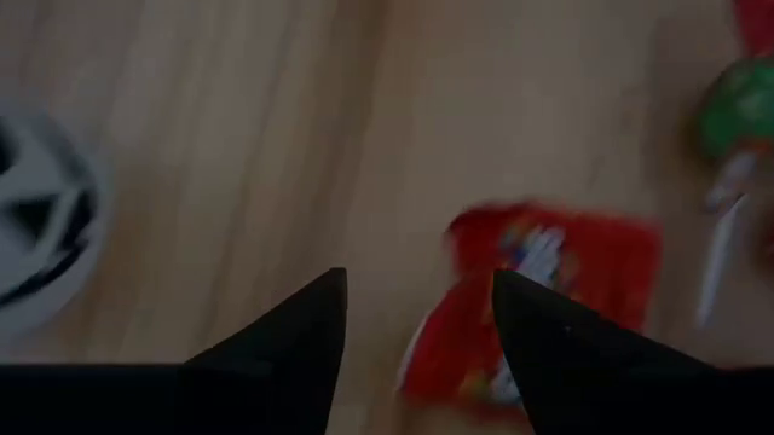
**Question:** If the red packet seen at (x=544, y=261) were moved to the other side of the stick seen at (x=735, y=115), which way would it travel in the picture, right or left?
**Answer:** right

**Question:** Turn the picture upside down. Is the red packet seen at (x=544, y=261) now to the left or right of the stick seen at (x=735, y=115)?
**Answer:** right

